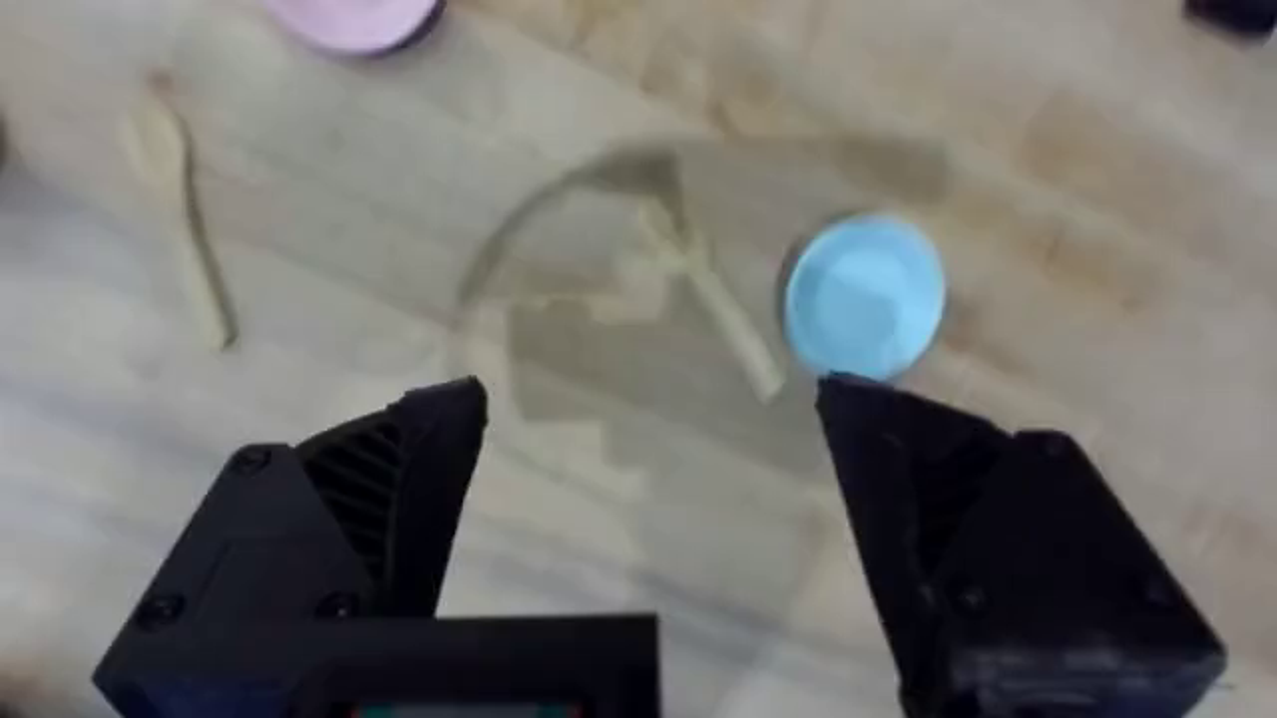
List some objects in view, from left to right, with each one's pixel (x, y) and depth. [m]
1. wooden spoon: [156, 140]; 0.328 m
2. light blue bowl: [866, 298]; 0.364 m

